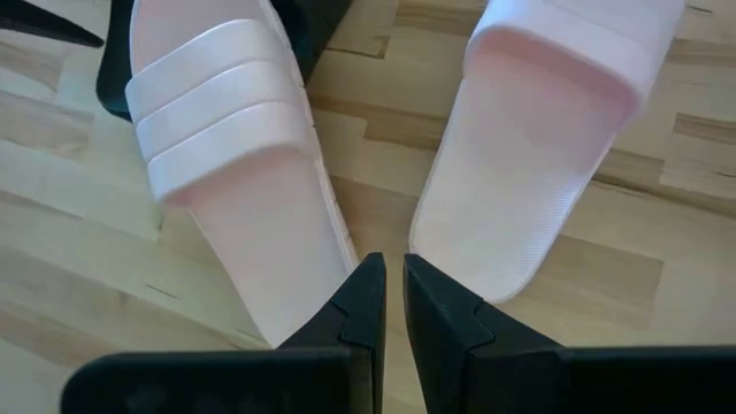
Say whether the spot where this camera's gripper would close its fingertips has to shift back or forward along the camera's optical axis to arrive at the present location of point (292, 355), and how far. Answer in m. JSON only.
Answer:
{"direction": "back", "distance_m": 0.074}

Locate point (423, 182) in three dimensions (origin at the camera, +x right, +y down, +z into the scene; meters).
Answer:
(0.038, -0.017, 0.252)

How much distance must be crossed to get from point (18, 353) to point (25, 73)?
25.0 cm

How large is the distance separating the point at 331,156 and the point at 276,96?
0.245 ft

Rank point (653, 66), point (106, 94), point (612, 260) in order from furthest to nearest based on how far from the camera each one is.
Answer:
point (106, 94) → point (612, 260) → point (653, 66)

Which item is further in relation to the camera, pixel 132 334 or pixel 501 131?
pixel 132 334

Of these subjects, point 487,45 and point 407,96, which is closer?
point 487,45

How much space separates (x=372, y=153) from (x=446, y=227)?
0.252ft

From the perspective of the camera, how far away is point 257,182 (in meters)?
0.208

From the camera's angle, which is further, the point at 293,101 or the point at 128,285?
the point at 128,285

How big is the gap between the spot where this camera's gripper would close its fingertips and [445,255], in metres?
0.116

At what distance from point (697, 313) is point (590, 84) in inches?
5.83

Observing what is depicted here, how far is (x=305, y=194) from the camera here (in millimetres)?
210

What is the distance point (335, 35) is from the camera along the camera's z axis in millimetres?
271

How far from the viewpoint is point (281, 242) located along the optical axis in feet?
0.681

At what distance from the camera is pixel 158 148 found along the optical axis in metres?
0.203

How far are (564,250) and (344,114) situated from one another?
0.171m

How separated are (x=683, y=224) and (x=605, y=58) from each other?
118mm

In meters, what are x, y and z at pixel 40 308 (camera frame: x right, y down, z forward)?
(-0.283, 0.088, 0.321)

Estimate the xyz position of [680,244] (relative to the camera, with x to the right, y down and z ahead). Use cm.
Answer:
(18.5, 2.2, 21.8)

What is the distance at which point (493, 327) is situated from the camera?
6.5 cm

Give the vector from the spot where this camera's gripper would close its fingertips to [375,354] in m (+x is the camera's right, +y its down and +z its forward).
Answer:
(-0.009, 0.005, -0.050)

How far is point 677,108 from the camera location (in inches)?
8.70

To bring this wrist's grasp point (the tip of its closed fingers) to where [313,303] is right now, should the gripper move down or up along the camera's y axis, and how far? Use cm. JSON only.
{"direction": "down", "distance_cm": 3.6}

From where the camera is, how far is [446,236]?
22.1 cm

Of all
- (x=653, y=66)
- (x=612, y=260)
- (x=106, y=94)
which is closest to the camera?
(x=653, y=66)

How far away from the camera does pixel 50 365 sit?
0.316 m
